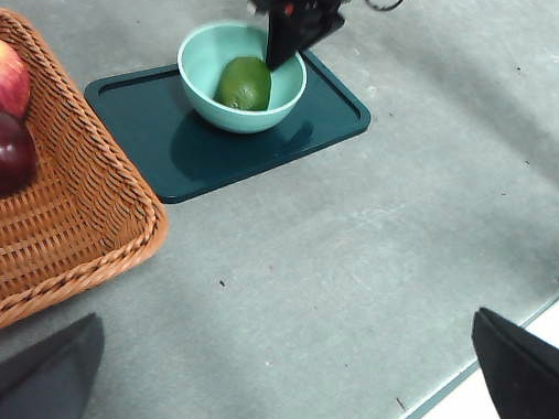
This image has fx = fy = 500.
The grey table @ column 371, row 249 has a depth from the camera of 44 centimetres.
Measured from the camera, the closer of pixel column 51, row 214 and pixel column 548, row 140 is pixel column 51, row 214.
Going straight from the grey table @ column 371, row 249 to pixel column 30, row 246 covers 27 centimetres.
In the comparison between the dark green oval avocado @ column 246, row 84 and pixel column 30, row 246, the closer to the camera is pixel column 30, row 246.
